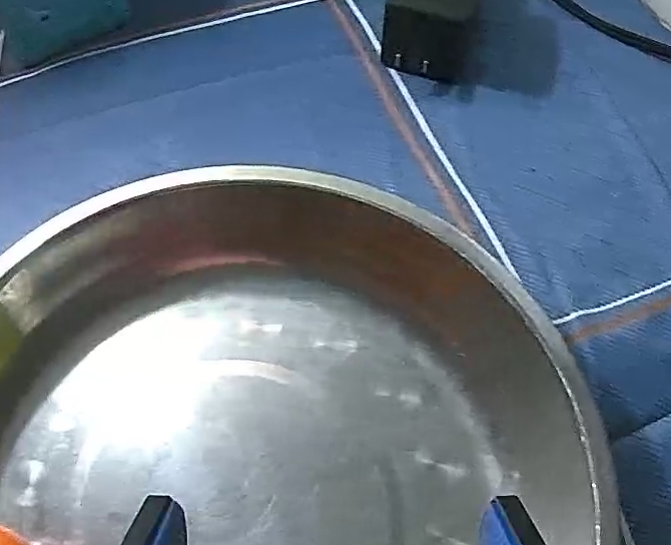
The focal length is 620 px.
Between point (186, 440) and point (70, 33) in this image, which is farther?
point (70, 33)

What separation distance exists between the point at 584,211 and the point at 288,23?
0.181 m

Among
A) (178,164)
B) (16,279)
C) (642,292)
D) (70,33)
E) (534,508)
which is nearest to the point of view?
(534,508)

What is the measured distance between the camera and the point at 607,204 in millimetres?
251

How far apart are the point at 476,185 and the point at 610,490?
13.9cm

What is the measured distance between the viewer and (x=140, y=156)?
0.262 metres

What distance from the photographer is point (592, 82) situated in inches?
11.52

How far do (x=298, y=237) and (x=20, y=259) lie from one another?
0.101 meters

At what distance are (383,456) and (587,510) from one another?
7.0cm

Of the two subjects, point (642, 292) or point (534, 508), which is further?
point (642, 292)

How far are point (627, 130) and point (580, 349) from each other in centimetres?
12.8

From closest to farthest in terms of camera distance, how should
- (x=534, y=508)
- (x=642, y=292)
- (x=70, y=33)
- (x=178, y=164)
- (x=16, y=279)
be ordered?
(x=534, y=508)
(x=16, y=279)
(x=642, y=292)
(x=178, y=164)
(x=70, y=33)

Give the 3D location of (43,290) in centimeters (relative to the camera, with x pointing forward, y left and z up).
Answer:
(20.7, 10.6, -0.4)

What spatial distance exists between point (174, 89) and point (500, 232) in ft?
0.551

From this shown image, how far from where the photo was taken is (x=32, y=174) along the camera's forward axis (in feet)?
0.845

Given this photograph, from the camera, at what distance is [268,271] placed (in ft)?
0.742

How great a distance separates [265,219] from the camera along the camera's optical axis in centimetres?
22.0

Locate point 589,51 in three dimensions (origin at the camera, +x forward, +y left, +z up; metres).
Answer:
(0.306, -0.139, 0.126)

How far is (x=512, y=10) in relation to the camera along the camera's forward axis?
32.3cm

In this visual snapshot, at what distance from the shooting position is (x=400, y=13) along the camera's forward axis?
26.2cm

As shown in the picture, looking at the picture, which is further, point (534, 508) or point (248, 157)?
point (248, 157)

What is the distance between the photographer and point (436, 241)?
203mm

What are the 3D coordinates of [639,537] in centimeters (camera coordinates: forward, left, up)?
(17.9, -10.6, -8.8)
